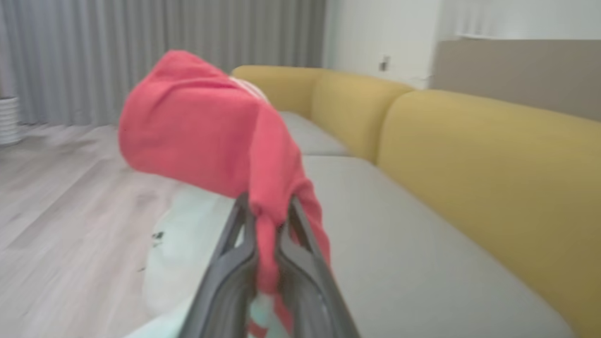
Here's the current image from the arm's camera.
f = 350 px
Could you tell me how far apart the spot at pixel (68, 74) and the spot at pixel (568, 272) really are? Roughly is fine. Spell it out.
Three hundred eighty-seven centimetres
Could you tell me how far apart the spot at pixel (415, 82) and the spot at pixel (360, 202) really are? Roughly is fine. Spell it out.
One hundred ten centimetres
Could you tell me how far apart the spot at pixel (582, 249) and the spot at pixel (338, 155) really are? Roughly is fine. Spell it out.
One hundred three centimetres
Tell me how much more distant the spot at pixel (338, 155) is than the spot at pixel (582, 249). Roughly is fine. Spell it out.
Ninety-two centimetres
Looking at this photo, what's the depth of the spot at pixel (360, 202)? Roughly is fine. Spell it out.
One hundred eleven centimetres
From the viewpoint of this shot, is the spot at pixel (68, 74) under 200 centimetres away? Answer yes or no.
No
